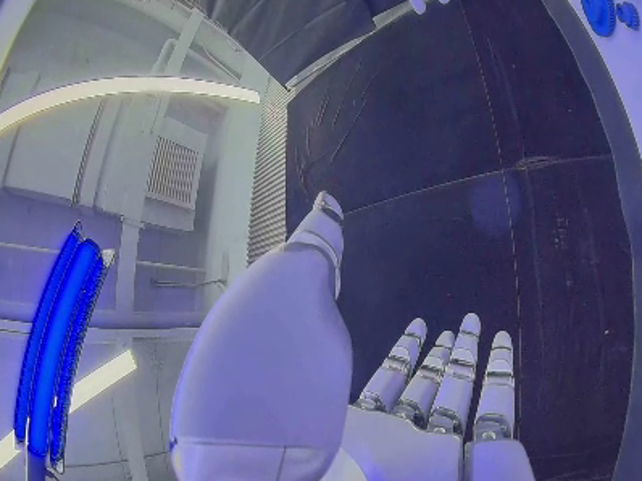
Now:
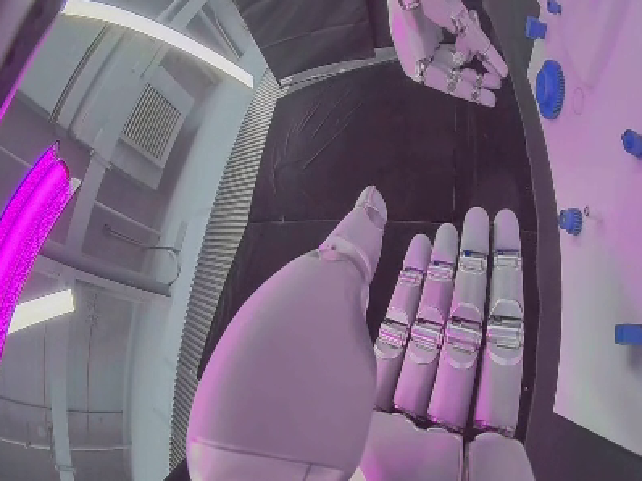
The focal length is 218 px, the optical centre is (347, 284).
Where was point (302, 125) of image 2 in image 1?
[319, 119]
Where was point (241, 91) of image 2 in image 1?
[249, 109]
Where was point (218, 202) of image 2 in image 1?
[254, 223]
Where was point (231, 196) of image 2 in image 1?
[265, 213]
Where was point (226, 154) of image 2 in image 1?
[251, 174]
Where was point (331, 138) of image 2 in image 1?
[352, 121]
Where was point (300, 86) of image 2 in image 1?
[307, 81]
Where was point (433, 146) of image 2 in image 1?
[461, 94]
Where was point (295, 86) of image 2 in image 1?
[303, 83]
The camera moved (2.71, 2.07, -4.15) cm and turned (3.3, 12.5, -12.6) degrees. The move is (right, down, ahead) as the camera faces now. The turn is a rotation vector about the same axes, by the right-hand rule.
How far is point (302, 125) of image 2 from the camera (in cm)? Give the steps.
In image 1: (319, 119)
Lens distortion: too large to triangulate
Depth by eye: about 103.2 cm
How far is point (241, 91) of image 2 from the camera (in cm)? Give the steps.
In image 1: (249, 109)
Lens distortion: too large to triangulate
Depth by eye: about 151.6 cm
